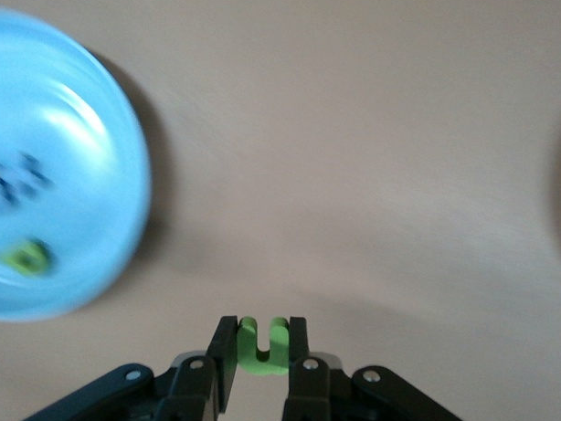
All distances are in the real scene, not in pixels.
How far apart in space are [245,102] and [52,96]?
0.133 m

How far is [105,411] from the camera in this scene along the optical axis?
3.74 inches

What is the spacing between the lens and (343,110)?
0.245 m

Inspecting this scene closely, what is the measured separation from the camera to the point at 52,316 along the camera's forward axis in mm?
265

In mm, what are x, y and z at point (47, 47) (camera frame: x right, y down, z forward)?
(-152, -106, 233)

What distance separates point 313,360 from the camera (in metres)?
0.119

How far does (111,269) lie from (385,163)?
0.207 metres

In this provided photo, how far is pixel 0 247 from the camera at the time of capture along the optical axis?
10.07 inches

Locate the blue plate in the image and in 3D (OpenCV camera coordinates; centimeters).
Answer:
(72,130), at (-14.5, -5.6, 24.7)

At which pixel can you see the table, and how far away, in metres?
[373,176], 0.249 metres

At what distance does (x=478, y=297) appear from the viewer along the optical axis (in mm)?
256

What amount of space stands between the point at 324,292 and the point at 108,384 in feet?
0.575

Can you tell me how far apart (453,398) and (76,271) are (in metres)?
0.296

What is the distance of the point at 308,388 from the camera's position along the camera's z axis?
0.102 m

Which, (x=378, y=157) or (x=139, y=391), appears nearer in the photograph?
(x=139, y=391)

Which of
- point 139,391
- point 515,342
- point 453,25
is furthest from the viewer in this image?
point 515,342

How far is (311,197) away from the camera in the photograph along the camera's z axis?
0.825 ft

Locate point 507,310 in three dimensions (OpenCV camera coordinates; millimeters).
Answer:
(168, 74, 257)

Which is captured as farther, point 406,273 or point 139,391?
point 406,273
